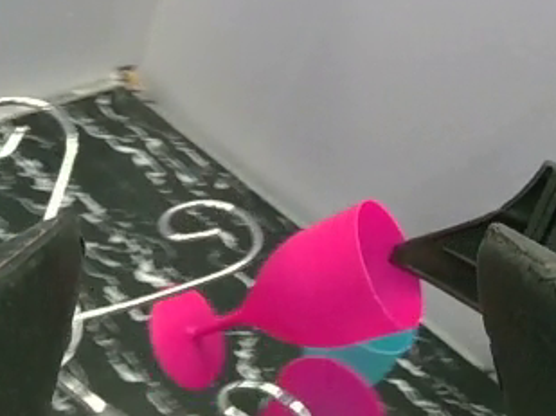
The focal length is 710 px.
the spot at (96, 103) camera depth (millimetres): 969
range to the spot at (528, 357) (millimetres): 119
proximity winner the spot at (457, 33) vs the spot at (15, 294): spot at (15, 294)
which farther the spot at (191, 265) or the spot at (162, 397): spot at (191, 265)
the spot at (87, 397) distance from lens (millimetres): 637
